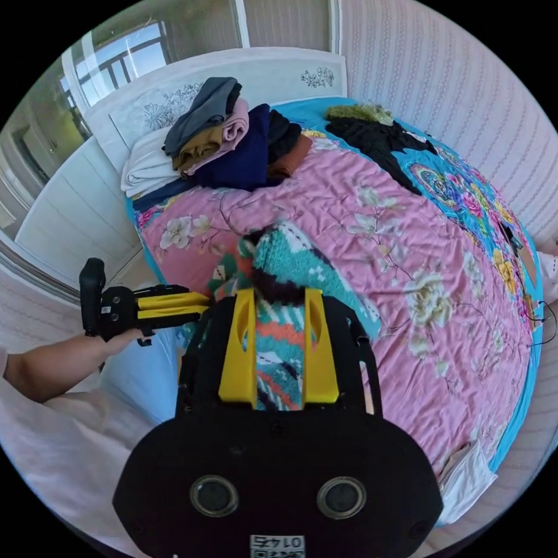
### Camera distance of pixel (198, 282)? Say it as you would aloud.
Forty-one centimetres.

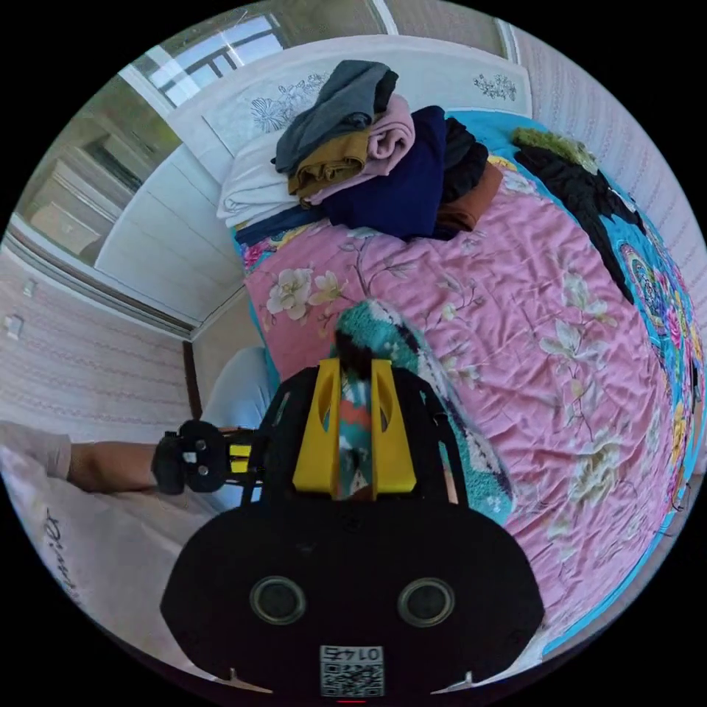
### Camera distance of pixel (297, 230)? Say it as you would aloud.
Forty-six centimetres.

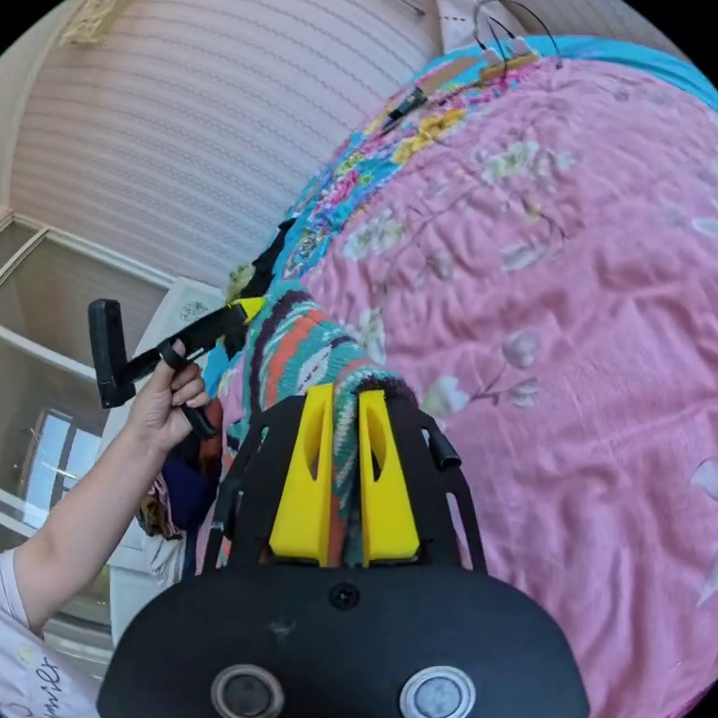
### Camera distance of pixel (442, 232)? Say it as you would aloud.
Thirty-one centimetres.

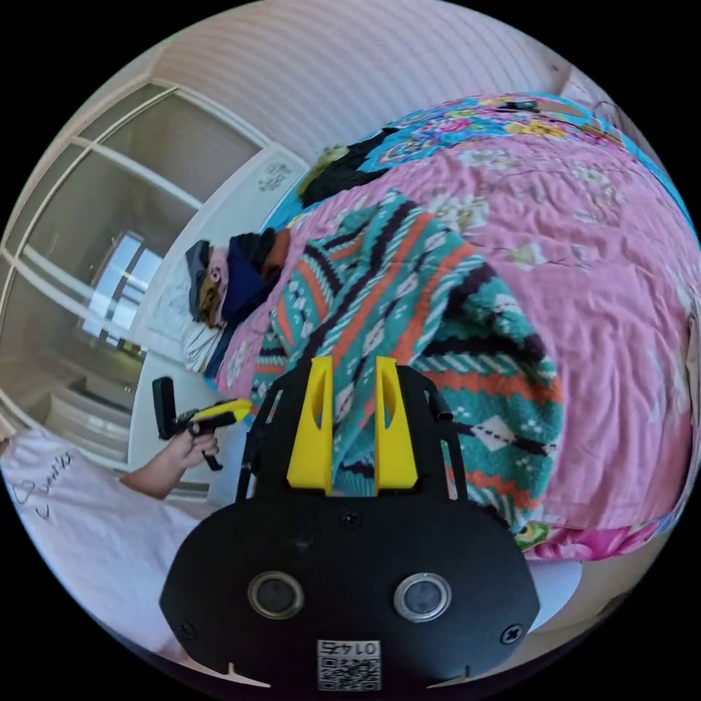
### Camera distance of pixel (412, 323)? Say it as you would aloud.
Twenty-one centimetres.

